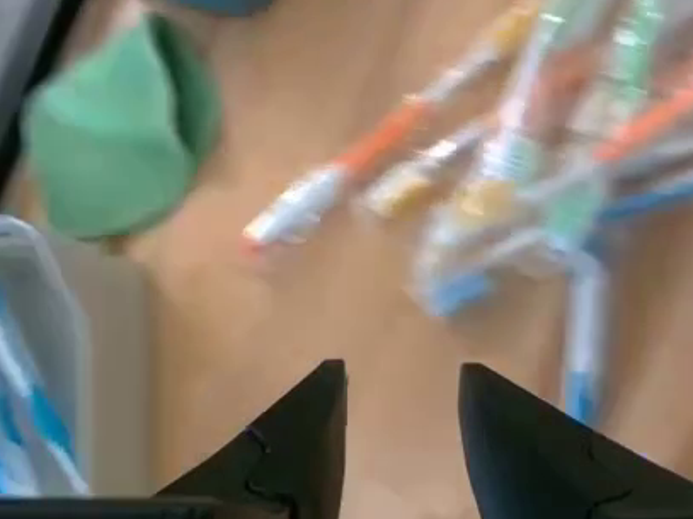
The green cloth at (121, 118) sits on which side of the fingers, left or right?
left
If the gripper moves 10 cm in the direction it points, is it still short of the green cloth at (121, 118), or not?
yep
